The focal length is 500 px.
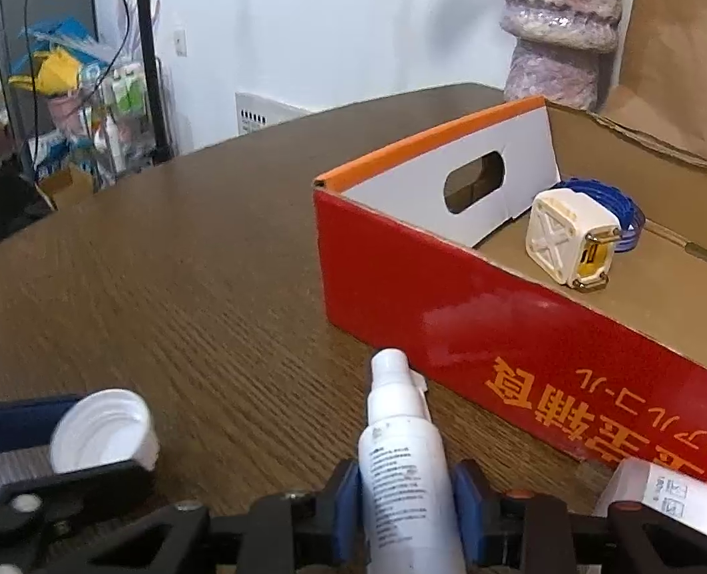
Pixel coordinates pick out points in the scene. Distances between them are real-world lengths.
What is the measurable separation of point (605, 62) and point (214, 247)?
1.554 ft

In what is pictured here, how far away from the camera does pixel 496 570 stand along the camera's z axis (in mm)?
123

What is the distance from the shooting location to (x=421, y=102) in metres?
0.540

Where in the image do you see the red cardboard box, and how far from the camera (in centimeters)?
(474, 316), 16.3 centimeters

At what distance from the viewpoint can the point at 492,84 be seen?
0.653 metres

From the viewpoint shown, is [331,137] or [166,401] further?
[331,137]

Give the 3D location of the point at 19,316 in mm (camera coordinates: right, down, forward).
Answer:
(-205, 10, 253)

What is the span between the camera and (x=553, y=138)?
0.330m

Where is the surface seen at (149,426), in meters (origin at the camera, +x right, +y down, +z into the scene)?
(-0.069, 0.044, 0.151)

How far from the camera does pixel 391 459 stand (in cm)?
12.8

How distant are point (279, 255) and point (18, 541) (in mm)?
212

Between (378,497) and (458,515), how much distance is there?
0.021m

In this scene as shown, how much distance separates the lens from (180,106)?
61.89 inches

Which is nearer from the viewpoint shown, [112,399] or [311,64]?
[112,399]

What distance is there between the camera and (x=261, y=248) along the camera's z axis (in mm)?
289

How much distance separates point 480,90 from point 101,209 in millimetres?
482

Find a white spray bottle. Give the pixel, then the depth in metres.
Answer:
(407, 476), 0.122 metres

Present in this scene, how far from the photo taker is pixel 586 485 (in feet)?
0.504

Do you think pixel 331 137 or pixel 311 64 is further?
pixel 311 64
